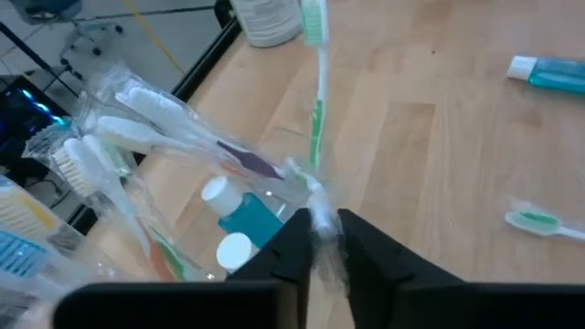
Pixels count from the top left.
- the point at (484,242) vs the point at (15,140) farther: The point at (15,140).
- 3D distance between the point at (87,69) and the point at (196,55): 122.3cm.
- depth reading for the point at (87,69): 273.1cm.
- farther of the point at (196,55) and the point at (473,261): The point at (196,55).
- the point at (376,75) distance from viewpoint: 37.2cm.
